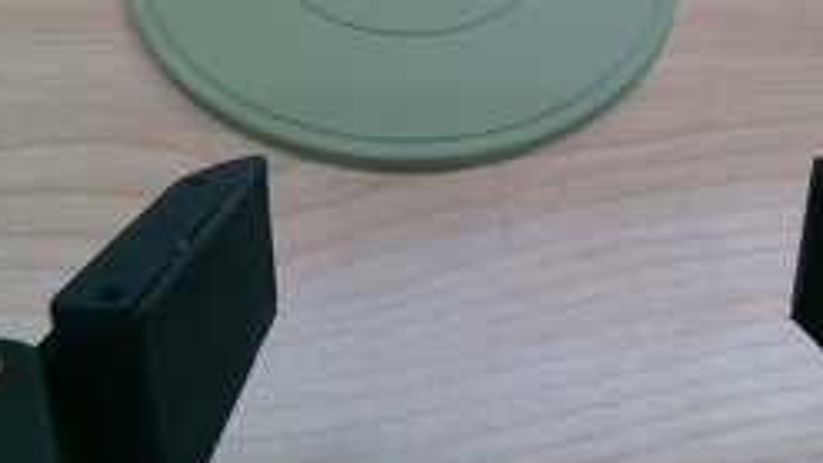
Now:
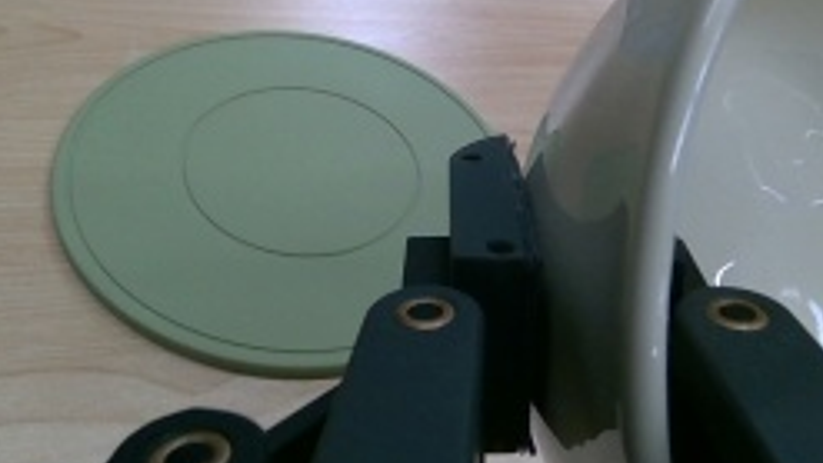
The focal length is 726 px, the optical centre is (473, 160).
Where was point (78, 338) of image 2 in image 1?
[140, 110]
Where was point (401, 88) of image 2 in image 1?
out of view
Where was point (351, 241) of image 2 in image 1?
[457, 20]
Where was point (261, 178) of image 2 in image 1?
out of view
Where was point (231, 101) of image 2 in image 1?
out of view
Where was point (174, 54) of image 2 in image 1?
out of view
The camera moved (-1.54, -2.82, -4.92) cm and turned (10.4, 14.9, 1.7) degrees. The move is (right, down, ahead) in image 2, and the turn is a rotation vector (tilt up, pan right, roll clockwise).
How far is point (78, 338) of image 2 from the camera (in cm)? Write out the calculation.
In image 1: (140, 110)
Lens distortion: small
Corrected for the turn = (140, 110) rotated by (-10.4, -14.9, -1.7) degrees = (-129, 261)
Shift in x = -129 - 78 = -207 px
Pixels from centre = -129 - 473 = -602 px
Depth = (focal length * move right - pixels from centre * move ahead) / shift = (726 * (-1.54) - (-602) * (-4.92)) / (-207) = (-1118.04 - 2961.84) / (-207) = -4079.88 / (-207) = 19.7 cm
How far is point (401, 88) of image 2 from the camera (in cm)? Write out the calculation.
In image 1: out of view, so can't triangulate
Depth by eye ≈ 30.3 cm
